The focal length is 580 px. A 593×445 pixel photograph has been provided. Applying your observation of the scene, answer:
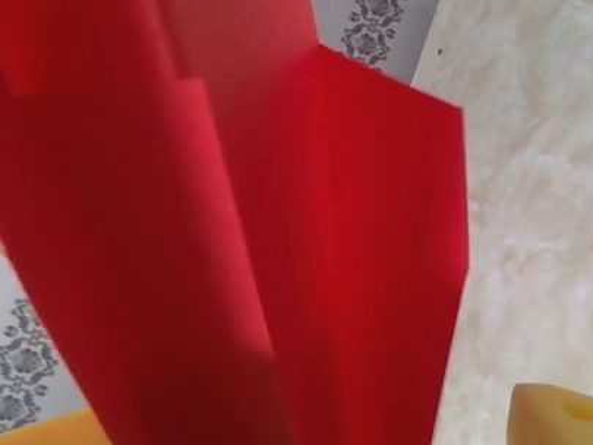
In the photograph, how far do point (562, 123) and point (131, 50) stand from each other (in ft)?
1.276

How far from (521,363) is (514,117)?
7.99 inches

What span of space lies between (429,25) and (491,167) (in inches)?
15.43

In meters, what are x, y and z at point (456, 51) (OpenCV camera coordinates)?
(0.178, -0.191, 0.622)

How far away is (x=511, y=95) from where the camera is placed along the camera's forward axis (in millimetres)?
463

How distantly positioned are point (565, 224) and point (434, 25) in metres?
0.469

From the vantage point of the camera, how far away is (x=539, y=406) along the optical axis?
79mm

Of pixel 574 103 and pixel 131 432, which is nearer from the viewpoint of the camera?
pixel 131 432

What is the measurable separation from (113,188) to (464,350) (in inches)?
15.53

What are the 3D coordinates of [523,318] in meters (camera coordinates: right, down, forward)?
(0.143, 0.061, 0.354)

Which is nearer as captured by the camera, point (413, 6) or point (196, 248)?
point (196, 248)

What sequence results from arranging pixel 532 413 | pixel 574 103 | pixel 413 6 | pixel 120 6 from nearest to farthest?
pixel 120 6 → pixel 532 413 → pixel 574 103 → pixel 413 6

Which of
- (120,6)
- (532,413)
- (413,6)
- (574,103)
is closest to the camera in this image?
(120,6)

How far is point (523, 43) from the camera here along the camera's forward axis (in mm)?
474

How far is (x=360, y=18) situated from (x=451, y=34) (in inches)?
6.02

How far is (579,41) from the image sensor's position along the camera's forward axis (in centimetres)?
39.2

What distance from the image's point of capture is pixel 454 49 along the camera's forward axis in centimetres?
63.0

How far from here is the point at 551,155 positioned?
38.1 centimetres

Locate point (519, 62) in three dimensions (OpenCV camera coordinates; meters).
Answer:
(0.190, -0.137, 0.471)

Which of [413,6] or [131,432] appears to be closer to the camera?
[131,432]

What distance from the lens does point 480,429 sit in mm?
359

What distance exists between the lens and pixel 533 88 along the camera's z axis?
0.433 m

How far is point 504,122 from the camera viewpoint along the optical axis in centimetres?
46.0
